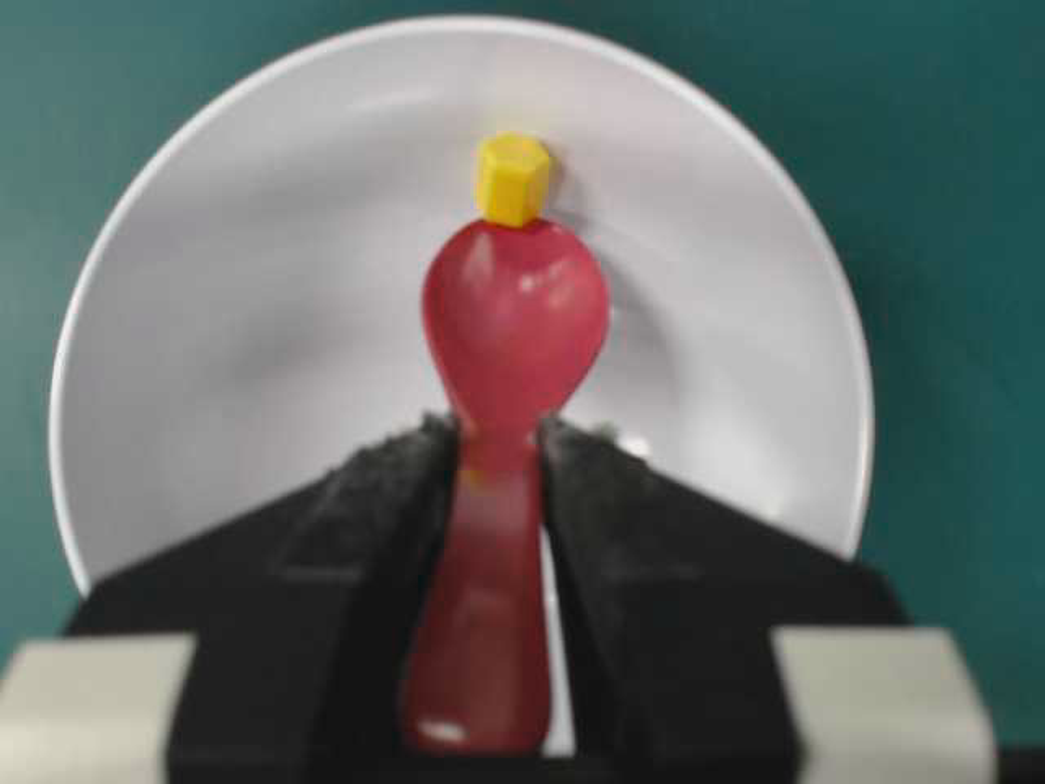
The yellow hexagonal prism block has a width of 1.4 centimeters.
